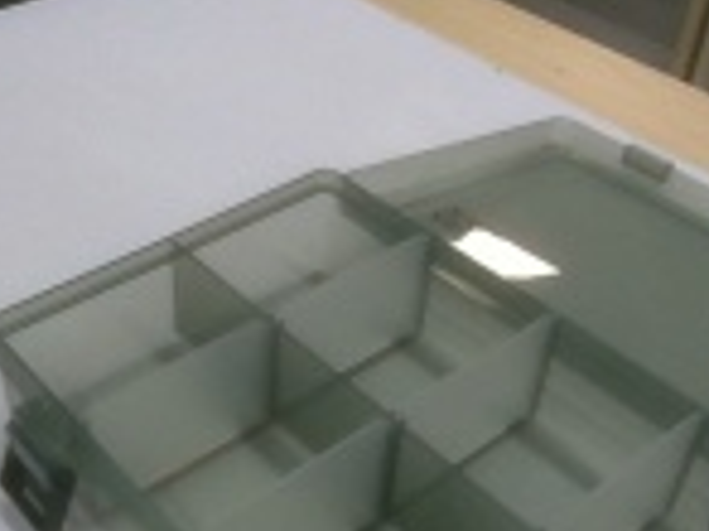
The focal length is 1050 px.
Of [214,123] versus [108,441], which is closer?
[108,441]

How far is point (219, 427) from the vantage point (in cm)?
29.9

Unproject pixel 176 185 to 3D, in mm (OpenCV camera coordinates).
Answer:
(-72, -32, 417)

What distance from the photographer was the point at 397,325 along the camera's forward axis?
1.112 ft

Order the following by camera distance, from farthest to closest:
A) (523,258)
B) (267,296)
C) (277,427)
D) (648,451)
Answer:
(523,258) → (267,296) → (277,427) → (648,451)

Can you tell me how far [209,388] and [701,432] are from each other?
12.9 centimetres

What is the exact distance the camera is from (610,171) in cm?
43.5

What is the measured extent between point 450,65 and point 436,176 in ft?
0.429

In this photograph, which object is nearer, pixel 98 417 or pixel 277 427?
pixel 98 417

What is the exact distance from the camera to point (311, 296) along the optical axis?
303 mm

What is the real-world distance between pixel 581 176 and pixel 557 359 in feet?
0.467

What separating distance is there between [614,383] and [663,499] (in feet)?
0.109

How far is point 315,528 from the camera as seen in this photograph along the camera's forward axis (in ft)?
0.867

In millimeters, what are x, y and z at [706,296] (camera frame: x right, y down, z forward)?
(121, 11, 379)

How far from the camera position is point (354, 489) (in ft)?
0.879

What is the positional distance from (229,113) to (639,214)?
17.8cm

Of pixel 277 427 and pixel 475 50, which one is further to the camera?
pixel 475 50

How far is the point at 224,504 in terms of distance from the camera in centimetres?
28.9

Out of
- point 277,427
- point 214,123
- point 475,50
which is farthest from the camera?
point 475,50

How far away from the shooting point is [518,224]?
0.400 metres

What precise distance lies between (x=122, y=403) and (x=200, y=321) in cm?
6.1

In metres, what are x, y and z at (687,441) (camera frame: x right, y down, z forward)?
(0.083, 0.045, 0.274)

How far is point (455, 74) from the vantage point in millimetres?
504
